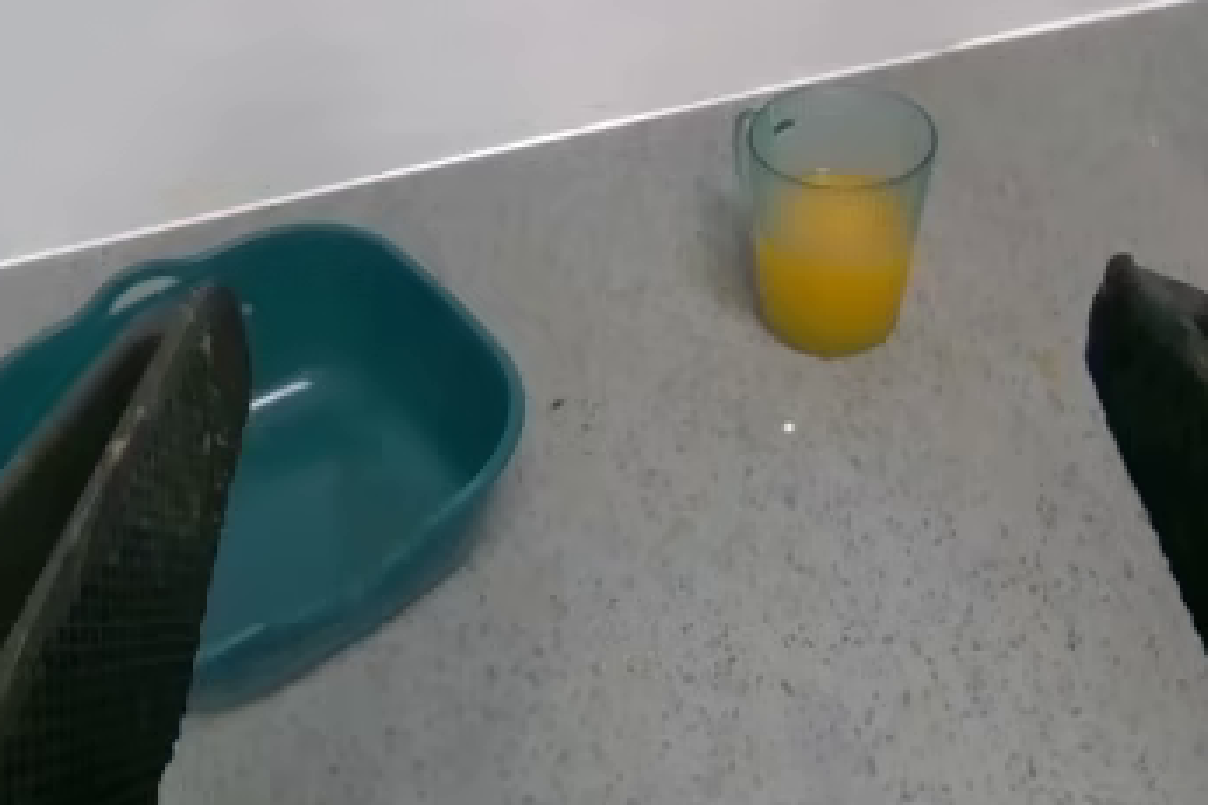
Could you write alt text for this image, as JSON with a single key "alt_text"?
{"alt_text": "A teal plastic basin and a transparent mug of orange-yellow liquid on a speckled grey surface, seen between two dark gripper jaws."}
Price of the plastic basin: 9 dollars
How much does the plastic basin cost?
9 dollars
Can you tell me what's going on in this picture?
A gripper's two dark jaws reach over a speckled grey surface holding a teal plastic basin and a clear mug of orange-yellow liquid.
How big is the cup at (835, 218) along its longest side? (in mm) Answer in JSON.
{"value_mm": 129}
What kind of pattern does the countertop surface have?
Small dark speckles on grey
